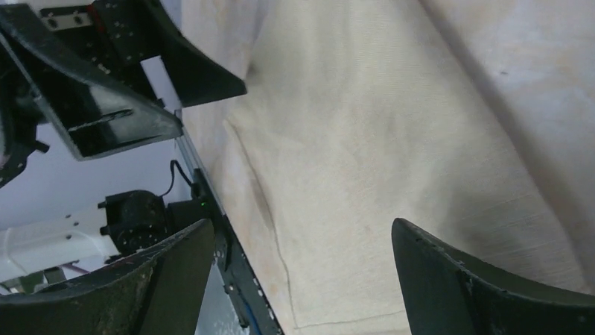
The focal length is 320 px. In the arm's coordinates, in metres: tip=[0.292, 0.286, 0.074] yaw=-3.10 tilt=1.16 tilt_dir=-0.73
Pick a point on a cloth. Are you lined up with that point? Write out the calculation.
Cloth: at (371, 141)
Spot straight below the gripper: (398, 207)
Offset right in the image ≈ -0.024 m
Offset up in the image ≈ 0.036 m
Image right, in the arm's axes = (cos(yaw), sin(yaw)) = (cos(-3.10), sin(-3.10)) = (-0.999, -0.042)
Image up, in the arm's axes = (-sin(yaw), cos(yaw)) = (0.042, -0.999)
Move = offset right · image right + offset up · image up = -0.024 · (-0.999, -0.042) + 0.036 · (0.042, -0.999) = (0.025, -0.035) m
Target = tip + move = (0.292, 0.286) + (0.025, -0.035) = (0.317, 0.251) m
Distance to move = √(0.025² + (-0.035)²) = 0.043 m
Lined up (within 0.02 m)? 0.043 ≥ 0.02, so no
